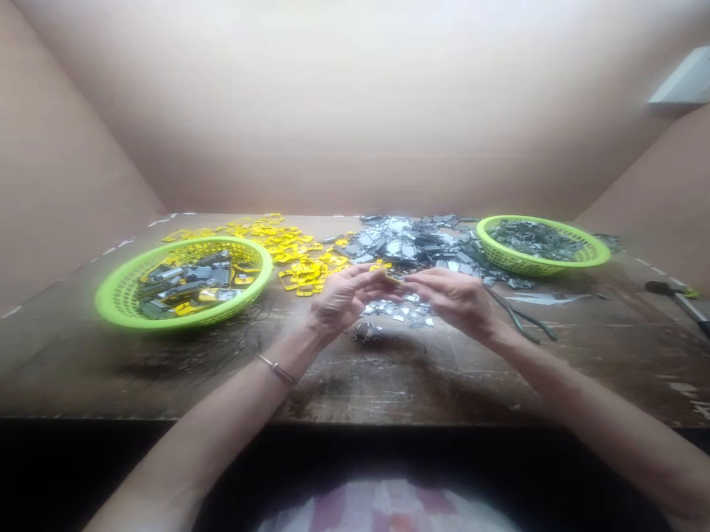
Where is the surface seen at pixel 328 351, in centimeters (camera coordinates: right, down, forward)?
(-3.7, 15.7, 32.3)

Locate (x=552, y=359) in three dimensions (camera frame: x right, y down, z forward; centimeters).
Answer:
(19.0, 11.9, 22.3)

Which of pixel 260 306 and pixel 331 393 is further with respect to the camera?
pixel 260 306

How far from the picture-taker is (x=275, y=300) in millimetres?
405

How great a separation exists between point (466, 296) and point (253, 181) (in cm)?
65.0

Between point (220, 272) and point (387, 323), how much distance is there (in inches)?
11.23

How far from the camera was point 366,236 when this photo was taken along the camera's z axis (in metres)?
0.52

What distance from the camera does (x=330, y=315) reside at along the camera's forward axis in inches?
9.96

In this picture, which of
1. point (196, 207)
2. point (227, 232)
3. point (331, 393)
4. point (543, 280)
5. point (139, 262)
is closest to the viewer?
point (331, 393)

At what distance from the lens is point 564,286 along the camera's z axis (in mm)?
444

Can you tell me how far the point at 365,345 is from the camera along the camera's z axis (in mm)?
334

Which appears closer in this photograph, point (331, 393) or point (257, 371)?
point (257, 371)

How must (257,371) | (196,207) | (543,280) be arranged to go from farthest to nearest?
(196,207)
(543,280)
(257,371)

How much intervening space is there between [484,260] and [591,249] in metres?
0.19

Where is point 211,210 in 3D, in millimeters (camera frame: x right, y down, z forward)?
(-409, -212, 665)

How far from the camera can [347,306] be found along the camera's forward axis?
0.870ft

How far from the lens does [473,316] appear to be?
234 mm

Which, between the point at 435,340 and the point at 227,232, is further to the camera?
the point at 227,232

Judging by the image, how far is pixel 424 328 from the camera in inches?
14.22

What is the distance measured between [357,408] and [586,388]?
0.22 metres

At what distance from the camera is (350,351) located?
0.33 m

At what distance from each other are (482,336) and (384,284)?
13.3cm

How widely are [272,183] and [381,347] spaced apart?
603 mm
